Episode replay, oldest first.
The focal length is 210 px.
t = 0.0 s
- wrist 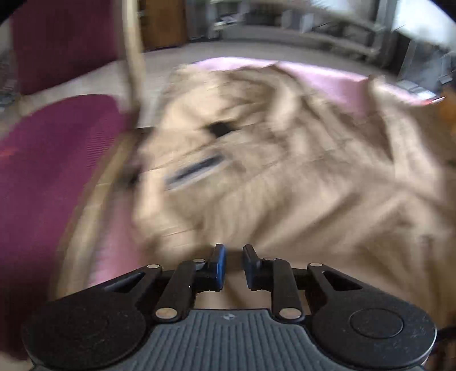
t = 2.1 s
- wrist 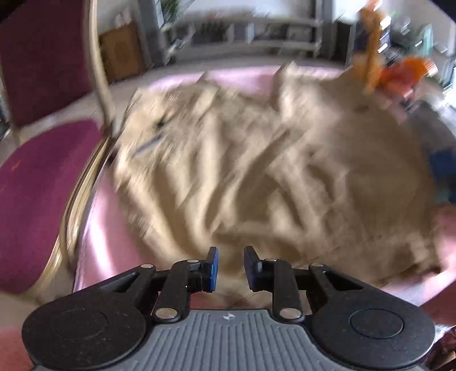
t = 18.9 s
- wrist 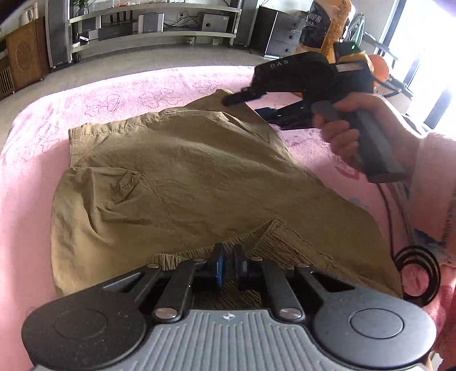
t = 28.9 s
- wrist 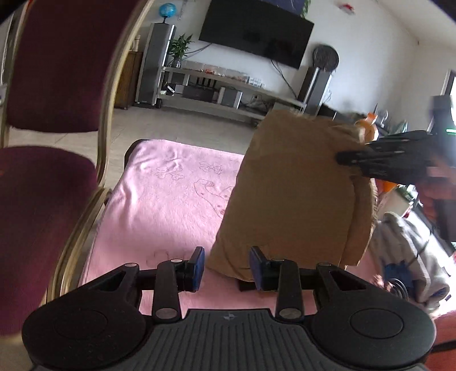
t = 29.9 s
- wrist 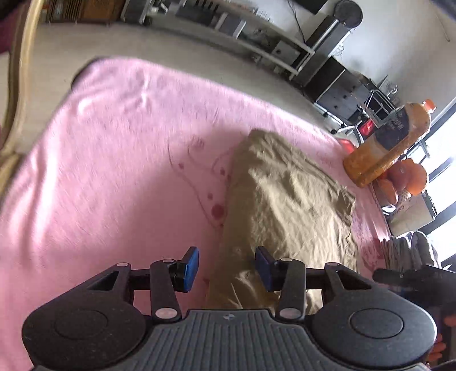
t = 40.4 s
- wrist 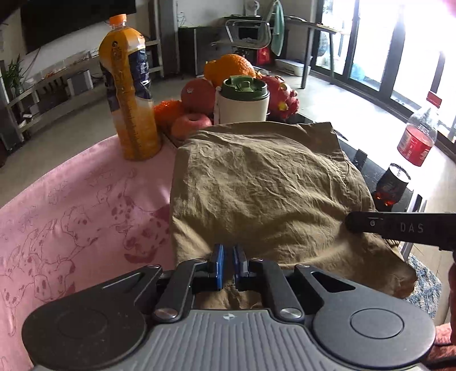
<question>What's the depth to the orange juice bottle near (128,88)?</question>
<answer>As far as I can tell, the orange juice bottle near (128,88) is 286 mm from the camera.</answer>
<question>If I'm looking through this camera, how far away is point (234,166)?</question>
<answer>Along the camera's viewing axis, point (234,166) is 202 mm out.</answer>
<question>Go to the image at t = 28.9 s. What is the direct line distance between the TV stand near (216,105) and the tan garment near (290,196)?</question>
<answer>A string stretched from the TV stand near (216,105) to the tan garment near (290,196) would measure 2123 mm.</answer>
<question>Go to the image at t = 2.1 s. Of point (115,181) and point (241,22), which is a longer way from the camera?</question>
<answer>Seen from the camera, of point (115,181) and point (241,22) the further one is point (241,22).</answer>
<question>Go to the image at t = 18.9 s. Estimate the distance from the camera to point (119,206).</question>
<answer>Point (119,206) has a depth from the camera of 158 mm.</answer>
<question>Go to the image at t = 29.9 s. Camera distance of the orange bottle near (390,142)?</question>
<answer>From the lens, the orange bottle near (390,142) is about 354 mm away.</answer>
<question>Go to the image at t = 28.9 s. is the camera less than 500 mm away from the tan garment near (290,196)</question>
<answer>yes</answer>
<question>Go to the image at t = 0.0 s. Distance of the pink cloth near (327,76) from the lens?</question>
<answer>Seen from the camera, the pink cloth near (327,76) lies at a depth of 330 mm.</answer>
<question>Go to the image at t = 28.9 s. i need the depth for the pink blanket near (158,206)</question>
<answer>The estimated depth of the pink blanket near (158,206) from the camera is 381 mm.</answer>
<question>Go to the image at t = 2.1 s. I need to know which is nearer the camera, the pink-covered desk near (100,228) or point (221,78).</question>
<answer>Depth-wise, of the pink-covered desk near (100,228) and point (221,78), the nearer is the pink-covered desk near (100,228).</answer>
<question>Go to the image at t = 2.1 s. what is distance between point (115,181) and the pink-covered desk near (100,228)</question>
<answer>Measured point to point, point (115,181) and the pink-covered desk near (100,228) are 75 mm apart.</answer>
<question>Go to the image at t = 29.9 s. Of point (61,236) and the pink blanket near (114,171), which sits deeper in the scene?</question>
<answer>Of point (61,236) and the pink blanket near (114,171), the more distant from the viewpoint is the pink blanket near (114,171).</answer>
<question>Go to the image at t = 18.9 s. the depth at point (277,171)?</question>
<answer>Seen from the camera, point (277,171) lies at a depth of 199 mm.</answer>
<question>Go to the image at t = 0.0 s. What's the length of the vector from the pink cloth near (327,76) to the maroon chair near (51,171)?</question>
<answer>The distance from the pink cloth near (327,76) to the maroon chair near (51,171) is 467 mm.</answer>
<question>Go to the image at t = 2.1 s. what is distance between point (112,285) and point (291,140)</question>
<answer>The straight-line distance between point (112,285) and point (291,140) is 290 mm.</answer>
